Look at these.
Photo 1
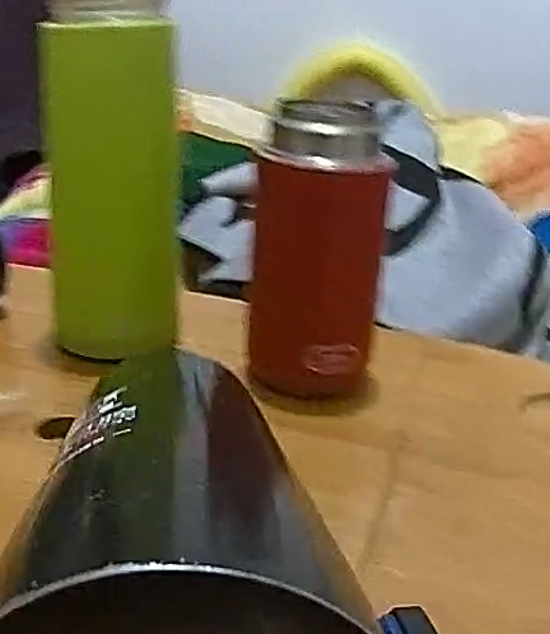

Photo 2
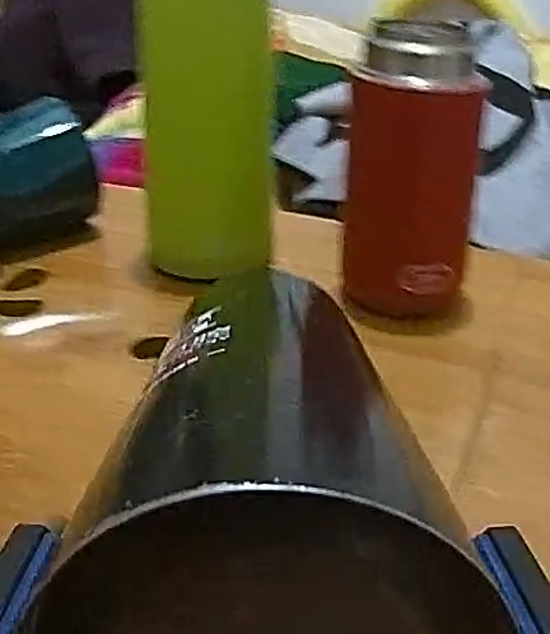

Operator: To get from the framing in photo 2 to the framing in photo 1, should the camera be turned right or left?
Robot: right
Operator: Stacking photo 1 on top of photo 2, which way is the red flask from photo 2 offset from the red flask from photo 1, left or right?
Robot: right
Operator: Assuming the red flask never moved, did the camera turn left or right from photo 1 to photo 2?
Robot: left
